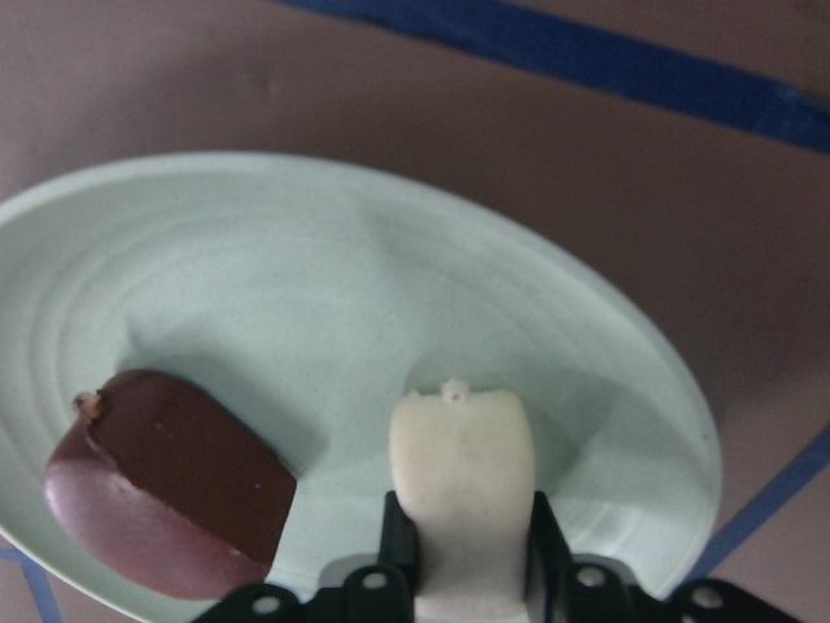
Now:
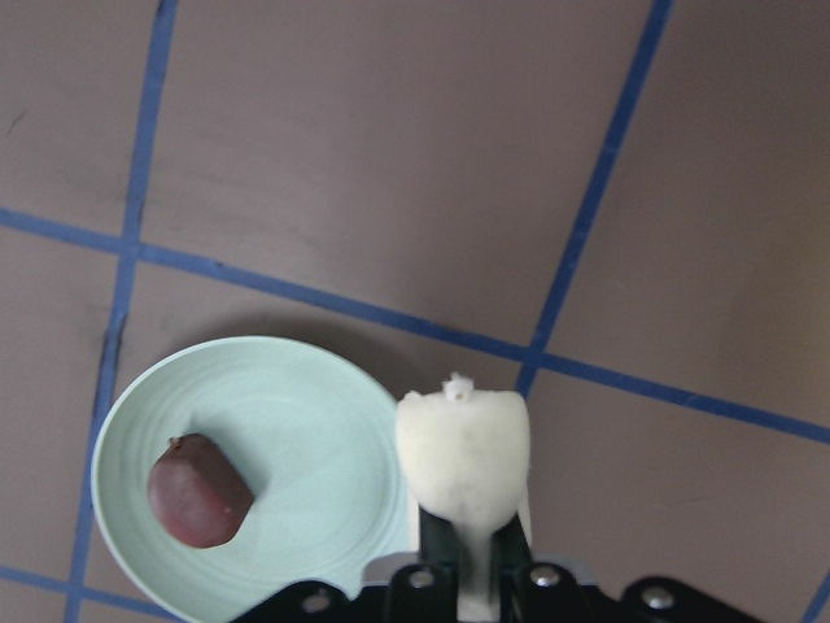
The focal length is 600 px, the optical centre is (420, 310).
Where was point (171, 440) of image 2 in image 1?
[80, 403]
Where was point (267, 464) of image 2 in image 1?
[317, 420]
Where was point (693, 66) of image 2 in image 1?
out of view
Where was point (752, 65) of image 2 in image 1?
out of view
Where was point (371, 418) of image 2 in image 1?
[564, 344]
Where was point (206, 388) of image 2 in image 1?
[145, 273]
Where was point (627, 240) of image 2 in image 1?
out of view
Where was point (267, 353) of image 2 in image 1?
[281, 191]
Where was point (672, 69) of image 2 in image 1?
out of view
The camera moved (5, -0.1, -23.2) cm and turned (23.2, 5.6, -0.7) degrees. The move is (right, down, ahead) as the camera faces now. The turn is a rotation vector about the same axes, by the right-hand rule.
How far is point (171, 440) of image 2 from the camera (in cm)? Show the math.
Same point in image 1: (80, 403)
Lens distortion: small
Without the rotation = (80, 403) rotated by (-23.2, -5.6, 0.7) degrees = (-74, 698)
Parallax in y = 698 − 440 = 258 px
Pixels from centre = 698 − 310 = 388 px
Depth = (focal length × move down − pixels from centre × move ahead) ÷ parallax = (600 × (-0.1) − 388 × (-23.2)) ÷ 258 = (-60 − (-9001.6)) ÷ 258 = 8941.6 ÷ 258 = 34.7 cm
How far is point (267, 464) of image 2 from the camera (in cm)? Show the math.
Same point in image 1: (317, 420)
Lens distortion: small
Without the rotation = (317, 420) rotated by (-23.2, -5.6, 0.7) degrees = (226, 714)
Parallax in y = 714 − 464 = 250 px
Pixels from centre = 714 − 310 = 404 px
Depth = (focal length × move down − pixels from centre × move ahead) ÷ parallax = (600 × (-0.1) − 404 × (-23.2)) ÷ 250 = (-60 − (-9372.8)) ÷ 250 = 9312.8 ÷ 250 = 37.3 cm
